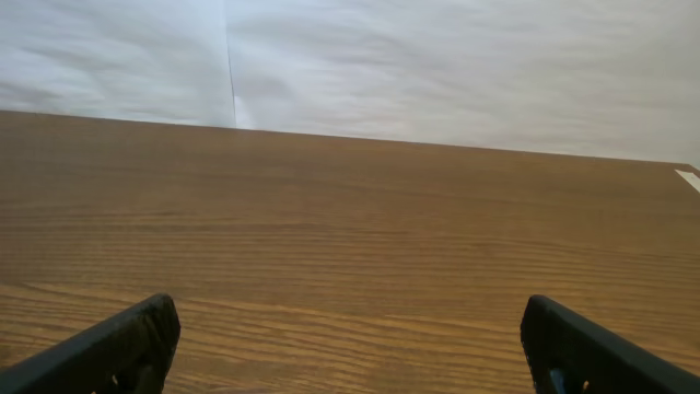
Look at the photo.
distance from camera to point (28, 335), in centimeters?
27.1 cm
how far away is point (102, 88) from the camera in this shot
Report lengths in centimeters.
61.4 cm
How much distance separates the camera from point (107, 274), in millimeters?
331 mm
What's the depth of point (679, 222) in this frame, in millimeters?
459 mm
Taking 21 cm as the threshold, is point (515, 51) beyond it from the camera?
yes
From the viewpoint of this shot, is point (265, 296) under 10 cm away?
no
